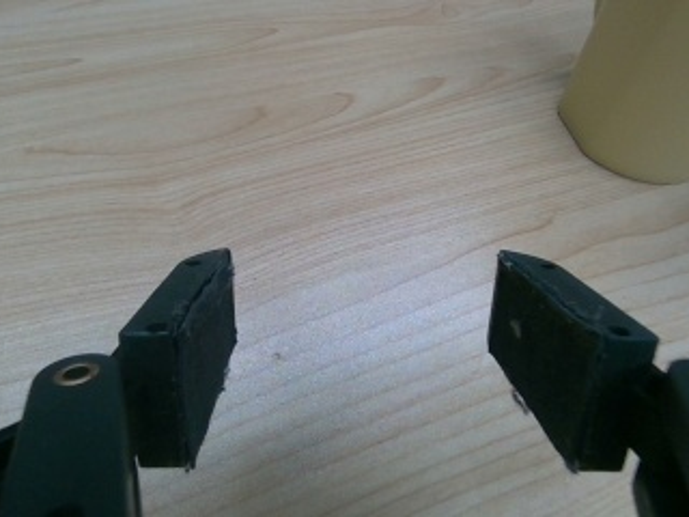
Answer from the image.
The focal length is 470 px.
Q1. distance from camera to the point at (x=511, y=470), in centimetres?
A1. 13.5 cm

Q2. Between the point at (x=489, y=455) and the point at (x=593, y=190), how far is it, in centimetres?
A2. 12.6 cm

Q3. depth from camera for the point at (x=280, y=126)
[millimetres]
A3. 204 mm

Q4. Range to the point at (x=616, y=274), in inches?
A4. 7.1 in

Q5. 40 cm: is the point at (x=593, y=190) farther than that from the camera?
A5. nope

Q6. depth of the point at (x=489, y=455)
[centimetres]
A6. 13.7 cm

